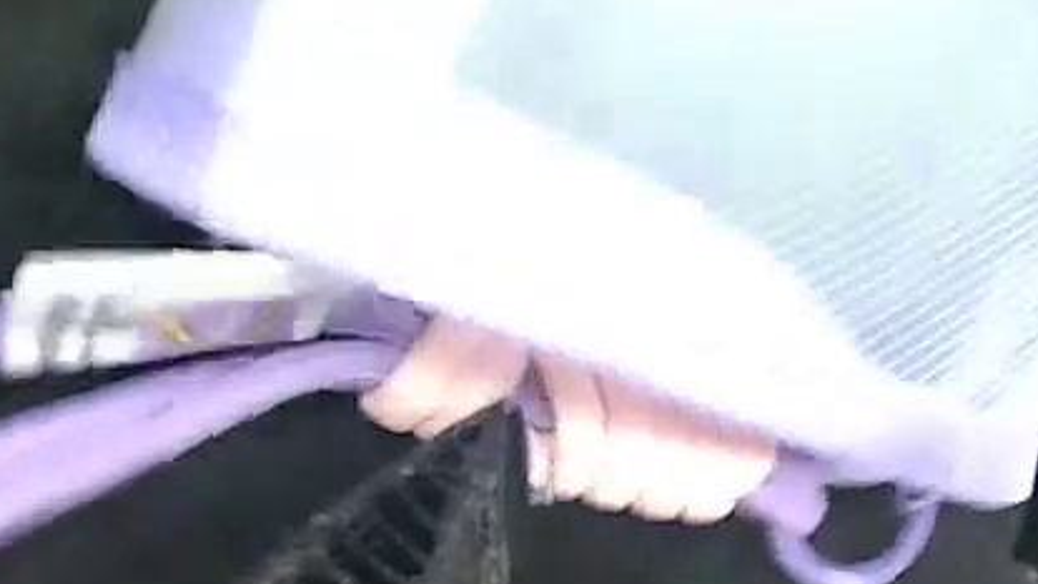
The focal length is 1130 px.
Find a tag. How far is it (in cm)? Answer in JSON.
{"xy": [81, 312], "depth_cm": 13.8}
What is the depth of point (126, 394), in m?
0.147
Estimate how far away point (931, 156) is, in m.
0.185
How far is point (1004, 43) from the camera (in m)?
0.186
